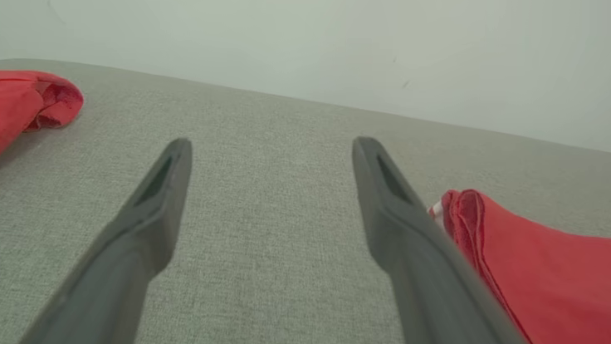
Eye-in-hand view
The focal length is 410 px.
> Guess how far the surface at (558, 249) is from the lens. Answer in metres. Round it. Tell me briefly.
That's 0.30m.
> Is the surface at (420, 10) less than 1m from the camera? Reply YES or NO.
YES
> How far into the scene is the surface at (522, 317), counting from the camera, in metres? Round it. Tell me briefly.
Roughly 0.24m from the viewpoint.
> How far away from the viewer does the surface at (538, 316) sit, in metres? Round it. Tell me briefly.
It's roughly 0.24m from the lens.
